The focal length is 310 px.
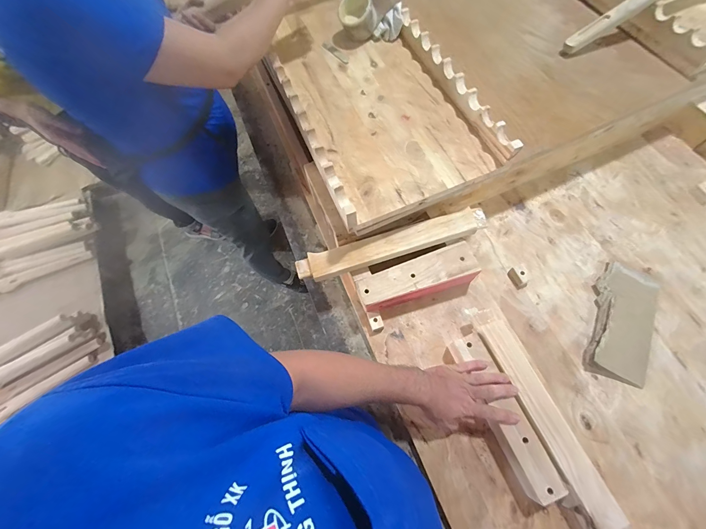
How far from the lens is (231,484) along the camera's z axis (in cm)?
18.1

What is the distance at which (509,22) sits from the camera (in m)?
0.81

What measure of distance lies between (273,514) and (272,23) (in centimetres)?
75.9

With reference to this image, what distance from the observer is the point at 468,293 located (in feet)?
2.27

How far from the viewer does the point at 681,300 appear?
2.182ft

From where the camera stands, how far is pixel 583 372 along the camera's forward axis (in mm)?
620

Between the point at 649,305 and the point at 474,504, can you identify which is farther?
the point at 649,305

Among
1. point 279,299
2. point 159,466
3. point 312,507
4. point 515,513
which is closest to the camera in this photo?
point 159,466

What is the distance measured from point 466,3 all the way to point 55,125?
106.8cm

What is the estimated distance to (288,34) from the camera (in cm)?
77.1

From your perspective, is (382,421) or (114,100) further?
(114,100)

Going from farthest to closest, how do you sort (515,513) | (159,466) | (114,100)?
(114,100), (515,513), (159,466)

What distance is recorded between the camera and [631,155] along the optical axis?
0.81 m

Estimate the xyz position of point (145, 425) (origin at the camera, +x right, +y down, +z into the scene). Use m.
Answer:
(-0.118, 0.092, 0.178)

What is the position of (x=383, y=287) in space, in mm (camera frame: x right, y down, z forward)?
(62, 46, 632)

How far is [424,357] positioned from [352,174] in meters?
0.40

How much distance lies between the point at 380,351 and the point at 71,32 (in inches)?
33.45

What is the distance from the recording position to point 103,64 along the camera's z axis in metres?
0.66

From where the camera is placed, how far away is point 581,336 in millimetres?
645

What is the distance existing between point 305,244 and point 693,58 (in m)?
0.96

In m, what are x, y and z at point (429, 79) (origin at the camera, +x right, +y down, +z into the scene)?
(0.171, -0.415, 0.700)

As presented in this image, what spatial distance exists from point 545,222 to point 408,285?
1.303 feet

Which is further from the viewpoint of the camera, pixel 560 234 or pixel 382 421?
pixel 560 234
